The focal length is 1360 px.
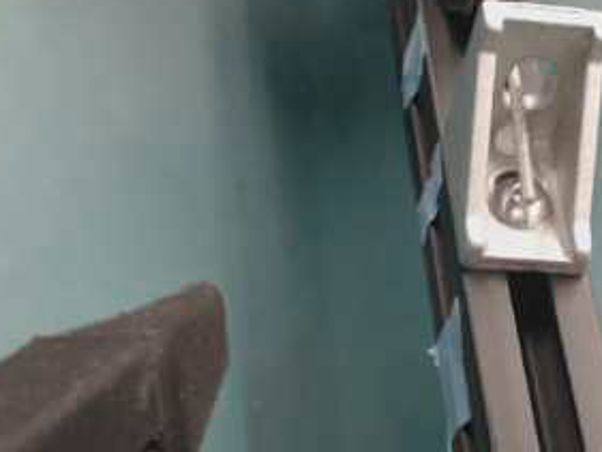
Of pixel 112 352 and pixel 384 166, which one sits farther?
pixel 384 166

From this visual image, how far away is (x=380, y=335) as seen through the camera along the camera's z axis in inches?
9.03

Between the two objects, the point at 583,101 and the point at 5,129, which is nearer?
the point at 583,101

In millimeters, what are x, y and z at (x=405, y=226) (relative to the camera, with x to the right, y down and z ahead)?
(19, 0, 247)

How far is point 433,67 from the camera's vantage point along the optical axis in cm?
22.2

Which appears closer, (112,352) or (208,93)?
(112,352)

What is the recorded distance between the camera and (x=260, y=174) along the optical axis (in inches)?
9.88

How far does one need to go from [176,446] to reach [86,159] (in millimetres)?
110

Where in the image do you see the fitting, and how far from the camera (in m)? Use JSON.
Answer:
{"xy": [532, 133], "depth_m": 0.205}

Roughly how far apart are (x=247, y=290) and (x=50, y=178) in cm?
4.1

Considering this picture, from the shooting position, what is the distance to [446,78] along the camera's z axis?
22.0 centimetres

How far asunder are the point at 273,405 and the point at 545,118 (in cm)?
6.3

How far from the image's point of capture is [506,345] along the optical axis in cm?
18.6

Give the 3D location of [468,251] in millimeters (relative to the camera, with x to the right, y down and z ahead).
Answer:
(24, 4, 192)

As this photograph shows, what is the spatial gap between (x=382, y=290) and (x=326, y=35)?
65mm

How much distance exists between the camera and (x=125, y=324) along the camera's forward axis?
6.17 inches

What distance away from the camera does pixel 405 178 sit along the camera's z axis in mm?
255

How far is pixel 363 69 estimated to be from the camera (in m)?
0.273
